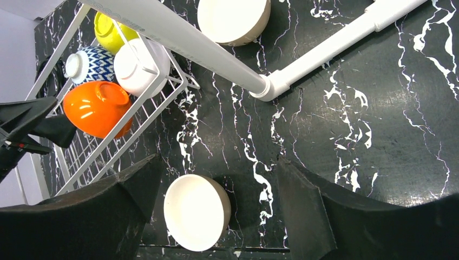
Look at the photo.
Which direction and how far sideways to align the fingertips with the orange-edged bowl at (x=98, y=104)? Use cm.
left by 20.6
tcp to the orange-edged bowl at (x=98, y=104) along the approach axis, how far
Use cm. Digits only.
20.1
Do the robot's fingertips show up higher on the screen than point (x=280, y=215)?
yes
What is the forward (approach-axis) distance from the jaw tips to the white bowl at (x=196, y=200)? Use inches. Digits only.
3.5
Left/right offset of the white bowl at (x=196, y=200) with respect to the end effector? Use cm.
left by 4.8
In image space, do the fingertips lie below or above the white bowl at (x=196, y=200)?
above
